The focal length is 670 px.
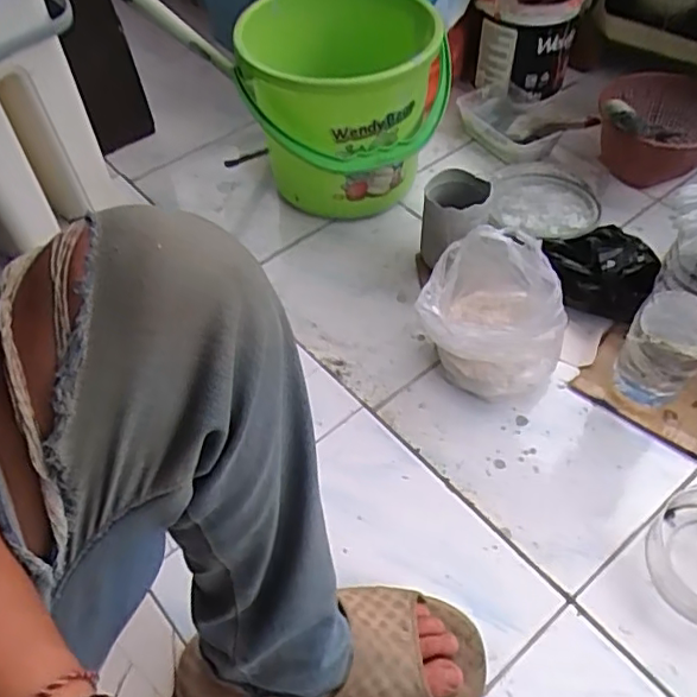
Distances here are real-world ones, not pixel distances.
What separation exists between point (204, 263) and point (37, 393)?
102 millimetres

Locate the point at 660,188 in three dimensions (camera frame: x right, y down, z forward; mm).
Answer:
(550, -282, 1162)

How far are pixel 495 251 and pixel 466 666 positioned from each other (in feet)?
1.470

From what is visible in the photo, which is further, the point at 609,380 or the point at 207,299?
the point at 609,380

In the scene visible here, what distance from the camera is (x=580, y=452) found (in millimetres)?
793

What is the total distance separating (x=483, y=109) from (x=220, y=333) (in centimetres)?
116.4

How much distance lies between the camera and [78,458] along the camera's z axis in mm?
337

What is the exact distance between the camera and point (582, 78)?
149.5cm

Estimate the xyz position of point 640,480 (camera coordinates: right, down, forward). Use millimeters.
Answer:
(332, 150, 756)

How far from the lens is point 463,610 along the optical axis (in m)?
0.639

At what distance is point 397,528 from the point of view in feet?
2.302

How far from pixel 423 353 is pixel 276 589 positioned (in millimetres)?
454

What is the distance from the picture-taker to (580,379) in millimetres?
842

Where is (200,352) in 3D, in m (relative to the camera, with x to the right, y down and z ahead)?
(-0.074, 0.002, 0.335)

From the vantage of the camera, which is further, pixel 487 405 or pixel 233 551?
pixel 487 405

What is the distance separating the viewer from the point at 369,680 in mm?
561

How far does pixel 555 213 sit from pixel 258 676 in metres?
0.799

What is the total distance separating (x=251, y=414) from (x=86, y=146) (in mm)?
750

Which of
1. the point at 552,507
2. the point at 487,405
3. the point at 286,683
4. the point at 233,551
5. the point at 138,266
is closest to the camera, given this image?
the point at 138,266

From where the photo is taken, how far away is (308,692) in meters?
0.543

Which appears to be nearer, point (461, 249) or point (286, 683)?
point (286, 683)

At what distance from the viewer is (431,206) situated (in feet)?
2.934

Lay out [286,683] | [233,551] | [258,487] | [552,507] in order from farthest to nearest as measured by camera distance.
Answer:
[552,507] → [286,683] → [233,551] → [258,487]
